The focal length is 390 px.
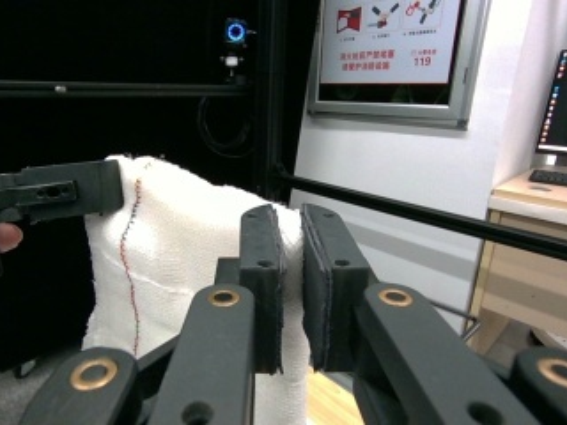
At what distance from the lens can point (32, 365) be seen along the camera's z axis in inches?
53.81

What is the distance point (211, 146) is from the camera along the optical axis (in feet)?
4.682

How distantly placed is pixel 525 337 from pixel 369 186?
99.5 cm

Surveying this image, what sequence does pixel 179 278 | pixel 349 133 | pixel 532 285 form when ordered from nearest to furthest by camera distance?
pixel 179 278 → pixel 532 285 → pixel 349 133

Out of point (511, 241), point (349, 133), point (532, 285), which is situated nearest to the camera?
point (511, 241)

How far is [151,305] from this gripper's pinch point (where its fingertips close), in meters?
0.087

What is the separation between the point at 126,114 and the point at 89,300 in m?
0.730

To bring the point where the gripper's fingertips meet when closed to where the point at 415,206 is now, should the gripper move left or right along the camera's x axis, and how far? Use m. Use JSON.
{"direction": "right", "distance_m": 0.368}

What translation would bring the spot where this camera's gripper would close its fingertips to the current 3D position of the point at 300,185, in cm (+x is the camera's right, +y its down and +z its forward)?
(5.7, -10.5, 127.7)

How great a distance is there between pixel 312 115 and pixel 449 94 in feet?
1.802

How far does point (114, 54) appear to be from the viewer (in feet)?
3.619

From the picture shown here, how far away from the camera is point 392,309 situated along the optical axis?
0.067 metres

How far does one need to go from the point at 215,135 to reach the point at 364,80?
0.583 m

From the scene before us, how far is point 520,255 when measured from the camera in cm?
126.4

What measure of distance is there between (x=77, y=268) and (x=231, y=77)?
0.894 metres

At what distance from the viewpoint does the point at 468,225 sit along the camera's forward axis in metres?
1.010

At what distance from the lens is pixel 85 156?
3.740ft

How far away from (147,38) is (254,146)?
51.6cm

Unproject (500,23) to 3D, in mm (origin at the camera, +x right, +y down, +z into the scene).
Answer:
(611, -535, 1131)

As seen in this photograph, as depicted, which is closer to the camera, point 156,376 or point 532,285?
point 156,376

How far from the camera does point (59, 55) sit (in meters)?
0.996

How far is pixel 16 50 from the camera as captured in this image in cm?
92.1

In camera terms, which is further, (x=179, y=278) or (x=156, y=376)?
(x=179, y=278)

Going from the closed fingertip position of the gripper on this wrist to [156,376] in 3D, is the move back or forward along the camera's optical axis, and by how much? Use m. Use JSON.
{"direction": "back", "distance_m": 0.050}

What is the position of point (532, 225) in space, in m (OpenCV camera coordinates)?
(0.732, 0.039, 1.190)

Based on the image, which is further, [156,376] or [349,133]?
[349,133]

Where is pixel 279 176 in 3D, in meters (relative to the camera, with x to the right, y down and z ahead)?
(-0.020, -0.135, 1.439)
